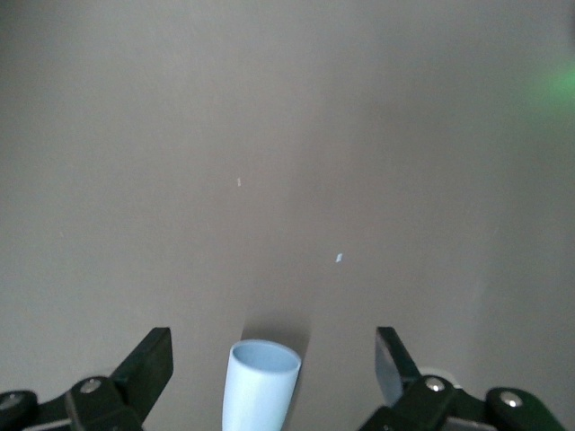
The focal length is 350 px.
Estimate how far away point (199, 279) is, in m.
0.41
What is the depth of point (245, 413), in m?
0.35
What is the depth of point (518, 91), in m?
0.50
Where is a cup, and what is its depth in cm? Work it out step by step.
Location: (260, 386)
Endpoints: (226, 382), (292, 392)
Span in the image = sqrt((292 - 226)^2 + (392 - 382)^2) = 67 px
Real span: about 7.0 cm
Depth = focal length * real span / span in the image = 350 * 7.0 / 67 = 36.6 cm
